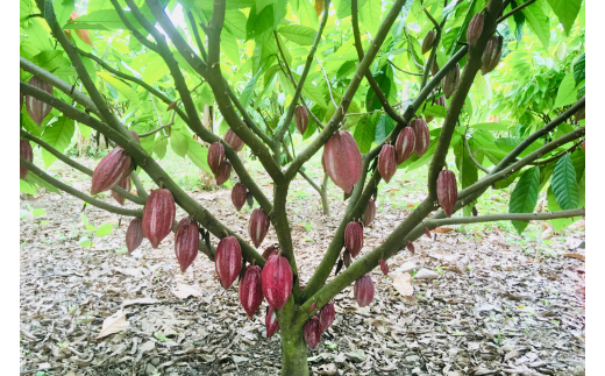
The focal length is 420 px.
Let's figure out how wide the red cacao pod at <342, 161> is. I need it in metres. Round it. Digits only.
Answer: 0.1
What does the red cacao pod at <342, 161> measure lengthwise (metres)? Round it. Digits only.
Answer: 0.2
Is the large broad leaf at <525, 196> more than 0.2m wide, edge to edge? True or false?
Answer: False.
